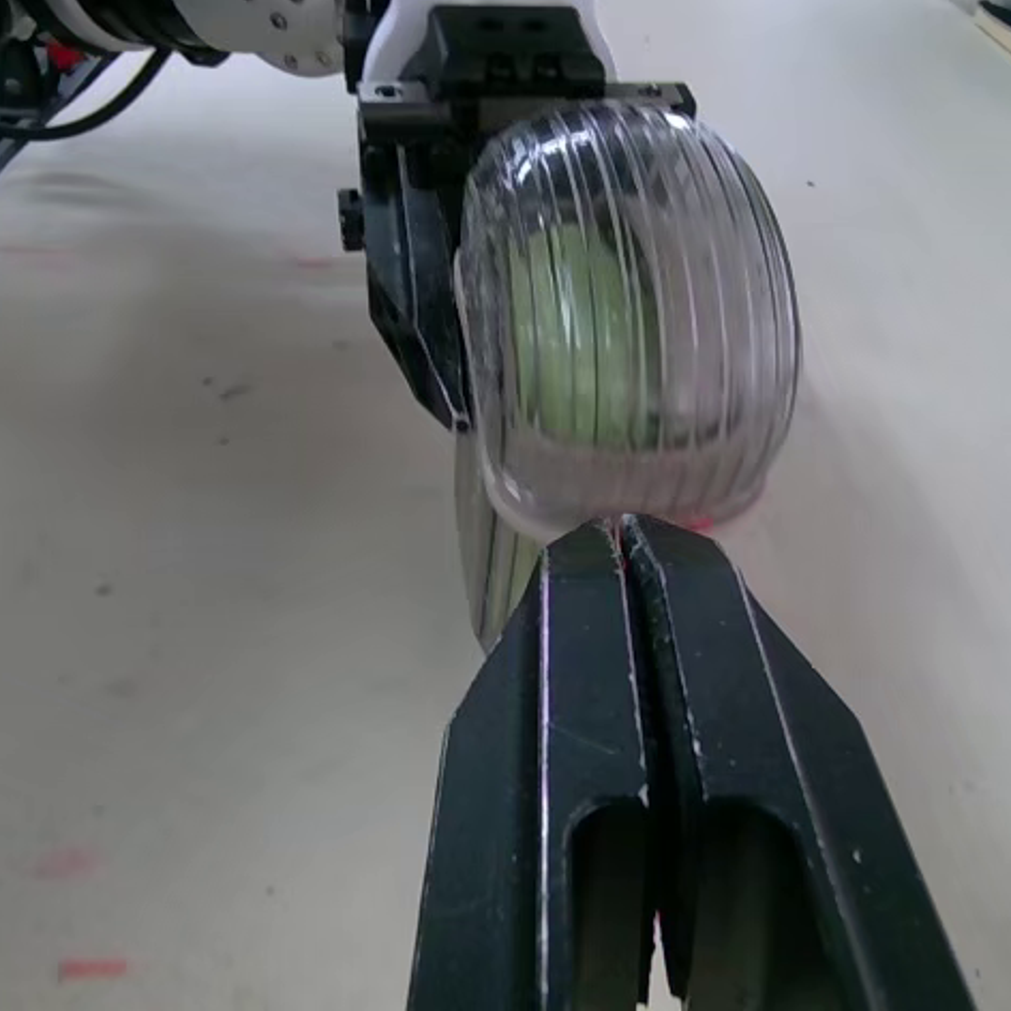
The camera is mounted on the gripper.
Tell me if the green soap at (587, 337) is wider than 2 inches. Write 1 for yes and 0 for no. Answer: 0
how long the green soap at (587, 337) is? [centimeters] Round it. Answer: around 3 centimeters
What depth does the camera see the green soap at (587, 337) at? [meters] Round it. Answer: around 0.12 meters
